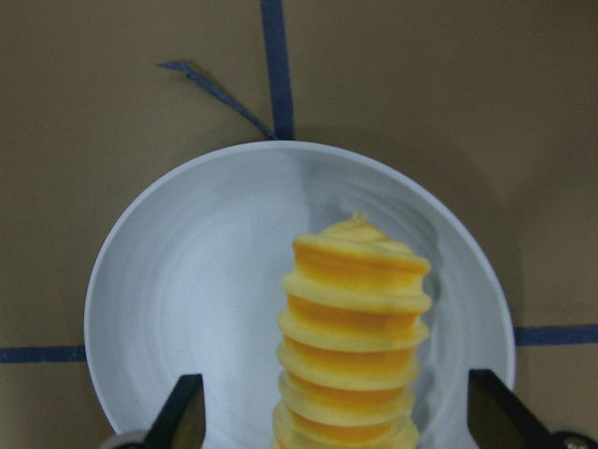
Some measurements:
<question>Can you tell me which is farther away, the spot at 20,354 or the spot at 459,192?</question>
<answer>The spot at 20,354.</answer>
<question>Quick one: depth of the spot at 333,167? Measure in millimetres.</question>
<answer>Roughly 187 millimetres.</answer>
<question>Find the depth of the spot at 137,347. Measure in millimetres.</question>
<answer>Roughly 222 millimetres.</answer>
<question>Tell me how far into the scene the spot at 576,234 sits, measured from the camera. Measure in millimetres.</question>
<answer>Roughly 194 millimetres.</answer>
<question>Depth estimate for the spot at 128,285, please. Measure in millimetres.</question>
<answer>Roughly 212 millimetres.</answer>
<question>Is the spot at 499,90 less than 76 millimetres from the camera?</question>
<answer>No.</answer>
